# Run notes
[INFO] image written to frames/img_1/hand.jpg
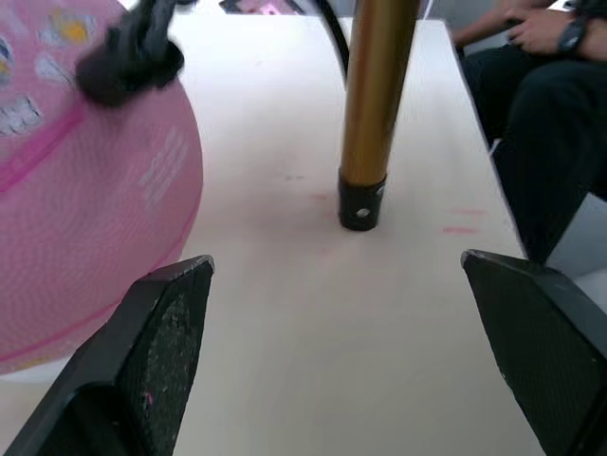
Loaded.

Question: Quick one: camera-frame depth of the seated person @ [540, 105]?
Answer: 64.7 centimeters

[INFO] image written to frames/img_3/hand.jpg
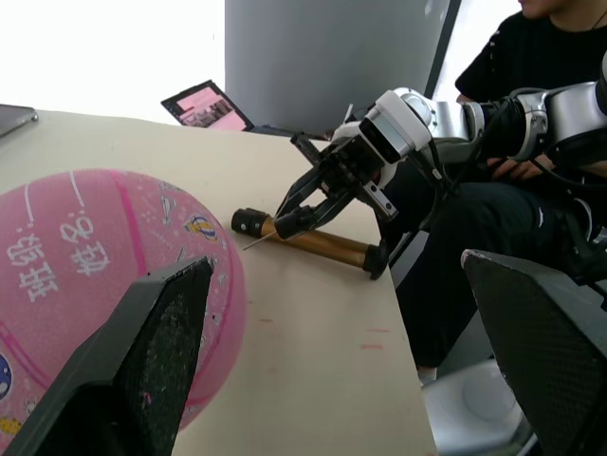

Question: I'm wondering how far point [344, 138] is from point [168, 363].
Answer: 31.7 centimeters

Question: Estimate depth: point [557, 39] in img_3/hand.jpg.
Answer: 90.1 centimeters

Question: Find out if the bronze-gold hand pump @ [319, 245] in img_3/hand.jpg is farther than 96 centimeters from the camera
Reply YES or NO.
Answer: NO

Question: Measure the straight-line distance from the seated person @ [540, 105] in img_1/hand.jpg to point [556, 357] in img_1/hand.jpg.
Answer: 72.7 centimeters

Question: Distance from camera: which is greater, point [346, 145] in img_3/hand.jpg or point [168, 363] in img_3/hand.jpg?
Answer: point [346, 145] in img_3/hand.jpg

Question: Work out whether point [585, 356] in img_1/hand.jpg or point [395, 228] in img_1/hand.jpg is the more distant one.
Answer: point [395, 228] in img_1/hand.jpg

